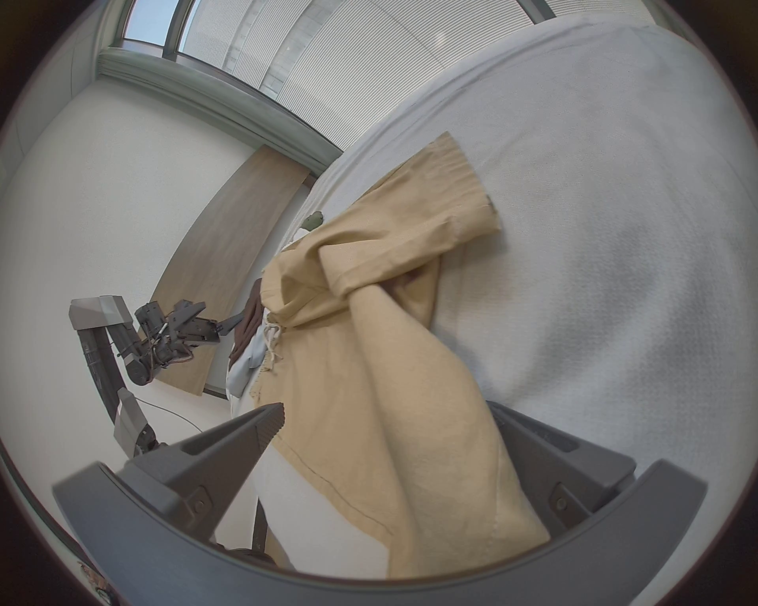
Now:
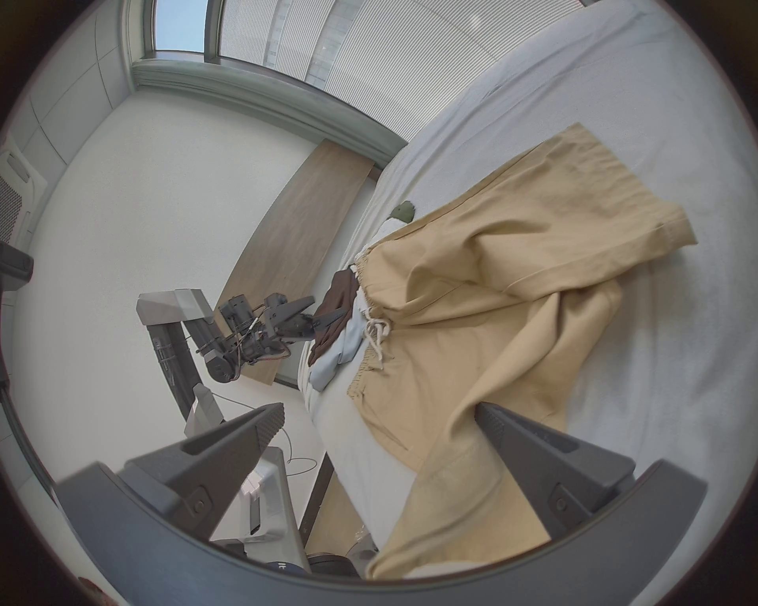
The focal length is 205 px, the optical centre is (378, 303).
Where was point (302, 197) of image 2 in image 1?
[234, 203]
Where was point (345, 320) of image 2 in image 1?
[254, 325]
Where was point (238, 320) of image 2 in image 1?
[151, 325]
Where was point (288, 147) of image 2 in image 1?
[226, 151]
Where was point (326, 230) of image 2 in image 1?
[255, 237]
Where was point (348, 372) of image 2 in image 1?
[255, 375]
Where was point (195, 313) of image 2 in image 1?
[115, 319]
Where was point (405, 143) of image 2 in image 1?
[340, 154]
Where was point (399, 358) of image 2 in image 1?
[286, 358]
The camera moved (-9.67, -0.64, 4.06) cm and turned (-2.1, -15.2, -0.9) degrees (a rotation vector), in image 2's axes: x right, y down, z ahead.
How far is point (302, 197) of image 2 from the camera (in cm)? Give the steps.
In image 1: (234, 203)
Lens distortion: too large to triangulate
Depth ≈ 103.5 cm
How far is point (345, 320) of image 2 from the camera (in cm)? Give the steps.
In image 1: (254, 325)
Lens distortion: too large to triangulate
Depth ≈ 50.4 cm
